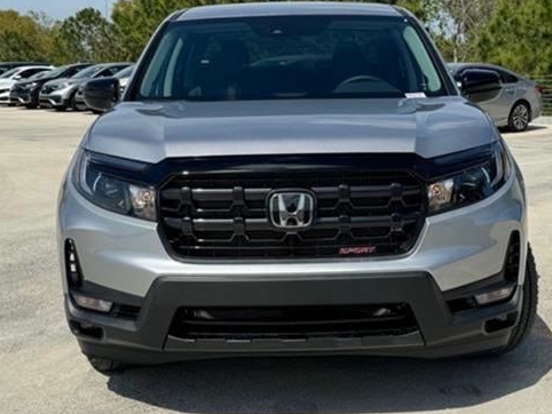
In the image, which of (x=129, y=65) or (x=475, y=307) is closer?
(x=475, y=307)

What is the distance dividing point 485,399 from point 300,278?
1.10 meters

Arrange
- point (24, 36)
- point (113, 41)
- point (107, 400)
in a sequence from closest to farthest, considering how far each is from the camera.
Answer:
point (107, 400) → point (113, 41) → point (24, 36)

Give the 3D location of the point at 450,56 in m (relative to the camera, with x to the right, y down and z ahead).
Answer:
(7.94, -6.84, 37.49)

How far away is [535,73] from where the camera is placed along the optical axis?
20625mm

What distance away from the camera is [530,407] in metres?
3.47

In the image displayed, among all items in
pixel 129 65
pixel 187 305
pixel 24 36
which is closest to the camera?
pixel 187 305

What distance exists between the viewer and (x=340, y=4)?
5.16 meters

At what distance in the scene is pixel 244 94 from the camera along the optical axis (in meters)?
4.28

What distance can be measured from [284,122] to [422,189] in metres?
0.65

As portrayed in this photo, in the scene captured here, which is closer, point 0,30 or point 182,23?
point 182,23

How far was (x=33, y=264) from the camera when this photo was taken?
6.35 meters

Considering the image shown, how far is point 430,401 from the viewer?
3.55 metres

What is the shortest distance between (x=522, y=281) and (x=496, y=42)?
2031 centimetres

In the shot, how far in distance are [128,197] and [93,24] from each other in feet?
152

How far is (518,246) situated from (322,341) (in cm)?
89

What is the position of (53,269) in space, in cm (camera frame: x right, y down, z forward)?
(-163, 45, 615)

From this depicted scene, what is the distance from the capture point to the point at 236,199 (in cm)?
312

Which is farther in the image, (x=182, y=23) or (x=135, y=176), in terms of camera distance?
(x=182, y=23)

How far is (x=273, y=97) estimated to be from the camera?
165 inches

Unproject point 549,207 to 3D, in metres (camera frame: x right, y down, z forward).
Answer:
(2.64, 0.01, 7.99)

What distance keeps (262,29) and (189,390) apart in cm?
212

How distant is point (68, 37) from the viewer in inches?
1898
